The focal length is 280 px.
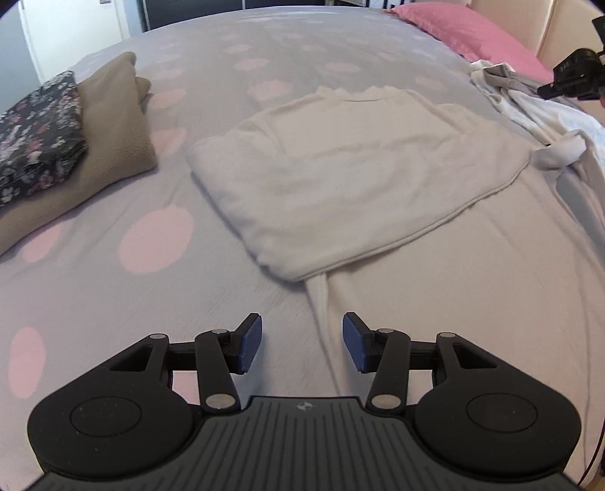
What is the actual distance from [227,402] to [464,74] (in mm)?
823

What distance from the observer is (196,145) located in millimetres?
264

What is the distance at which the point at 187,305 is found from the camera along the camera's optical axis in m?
0.192

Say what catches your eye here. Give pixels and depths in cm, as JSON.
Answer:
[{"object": "bed", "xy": [113, 302], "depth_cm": 18.8}]

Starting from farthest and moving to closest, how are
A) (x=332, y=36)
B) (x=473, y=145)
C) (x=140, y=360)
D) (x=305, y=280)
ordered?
1. (x=332, y=36)
2. (x=473, y=145)
3. (x=305, y=280)
4. (x=140, y=360)

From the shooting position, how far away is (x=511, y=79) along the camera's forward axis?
1.308ft

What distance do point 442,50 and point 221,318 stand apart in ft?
3.321

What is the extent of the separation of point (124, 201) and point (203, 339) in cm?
22.4

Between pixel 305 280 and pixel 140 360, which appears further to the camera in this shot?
pixel 305 280

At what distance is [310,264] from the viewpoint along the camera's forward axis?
0.204m

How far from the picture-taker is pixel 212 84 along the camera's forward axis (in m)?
0.397

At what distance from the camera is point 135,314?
0.185 metres

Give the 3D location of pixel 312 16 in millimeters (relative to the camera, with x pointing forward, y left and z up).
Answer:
(805, -28, 919)

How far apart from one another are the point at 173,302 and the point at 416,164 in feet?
0.918

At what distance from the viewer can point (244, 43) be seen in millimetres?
550

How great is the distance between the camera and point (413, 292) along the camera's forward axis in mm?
201

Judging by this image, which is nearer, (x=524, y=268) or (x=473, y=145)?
(x=524, y=268)

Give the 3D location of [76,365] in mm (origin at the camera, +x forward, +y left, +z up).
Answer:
(157, 182, -88)
